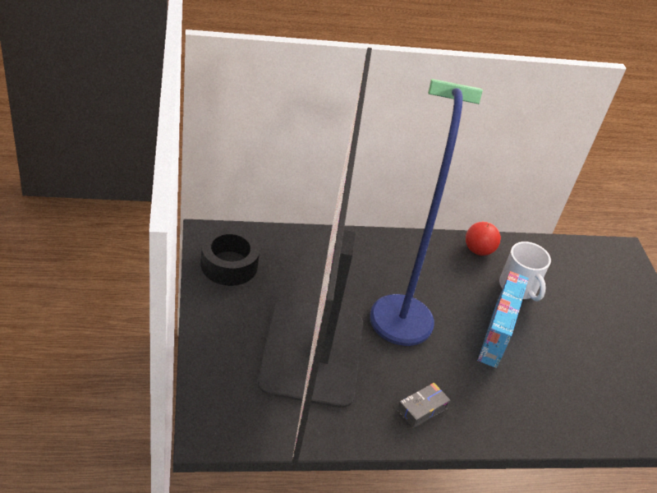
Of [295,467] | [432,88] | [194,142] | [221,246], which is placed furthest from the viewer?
[194,142]

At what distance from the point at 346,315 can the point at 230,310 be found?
0.712 ft

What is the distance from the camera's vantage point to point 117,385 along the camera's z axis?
231.5 cm

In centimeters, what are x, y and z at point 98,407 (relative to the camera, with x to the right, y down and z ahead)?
(-63.1, 44.0, 225.6)

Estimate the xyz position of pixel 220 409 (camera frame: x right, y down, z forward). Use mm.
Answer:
(-180, 271, 1371)

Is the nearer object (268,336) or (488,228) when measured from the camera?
(268,336)

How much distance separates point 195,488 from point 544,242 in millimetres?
1081

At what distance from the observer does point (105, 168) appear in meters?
2.767

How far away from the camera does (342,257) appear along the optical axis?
4.206ft

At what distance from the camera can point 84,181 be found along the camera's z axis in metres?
2.795

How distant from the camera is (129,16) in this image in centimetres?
239.5

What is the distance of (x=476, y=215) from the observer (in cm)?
225.1

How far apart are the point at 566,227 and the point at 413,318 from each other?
68.56 inches

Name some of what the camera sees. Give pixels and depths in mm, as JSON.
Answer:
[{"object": "box", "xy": [503, 320], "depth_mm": 1484}]

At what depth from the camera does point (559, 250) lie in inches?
70.60

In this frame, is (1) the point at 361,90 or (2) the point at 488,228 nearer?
(1) the point at 361,90

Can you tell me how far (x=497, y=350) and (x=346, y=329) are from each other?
27.6 centimetres

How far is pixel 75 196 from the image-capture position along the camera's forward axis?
2837mm
